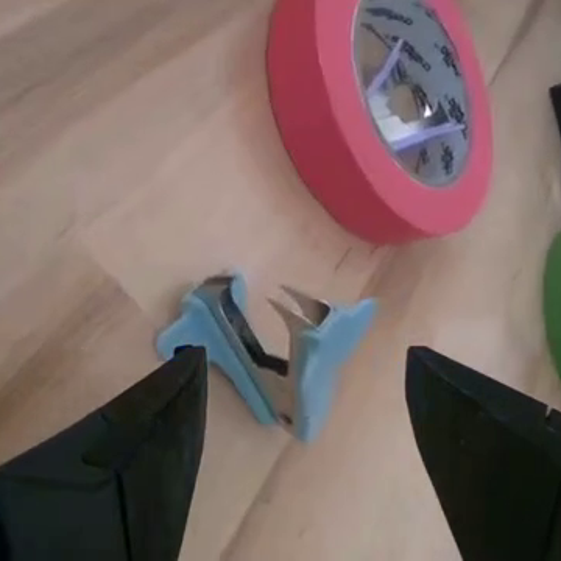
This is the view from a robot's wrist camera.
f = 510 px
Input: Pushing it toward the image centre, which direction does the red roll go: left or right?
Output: Left
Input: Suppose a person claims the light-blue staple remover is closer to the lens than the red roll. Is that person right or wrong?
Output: Right
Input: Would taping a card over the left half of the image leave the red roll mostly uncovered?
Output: Yes
